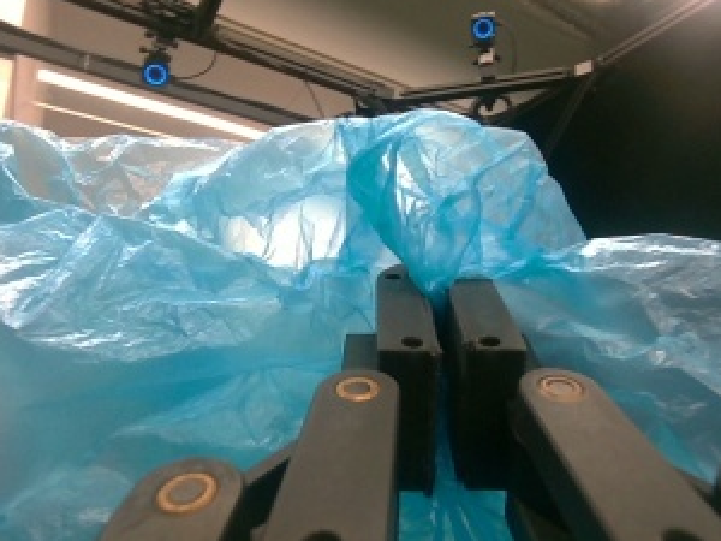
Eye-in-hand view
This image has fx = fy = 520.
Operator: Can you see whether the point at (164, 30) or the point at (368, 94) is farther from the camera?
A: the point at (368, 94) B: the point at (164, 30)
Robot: A
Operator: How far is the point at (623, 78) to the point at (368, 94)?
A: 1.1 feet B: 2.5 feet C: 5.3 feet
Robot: B
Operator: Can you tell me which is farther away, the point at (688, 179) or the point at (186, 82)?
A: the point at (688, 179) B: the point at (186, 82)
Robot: B
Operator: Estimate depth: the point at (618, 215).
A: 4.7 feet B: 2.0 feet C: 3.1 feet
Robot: A
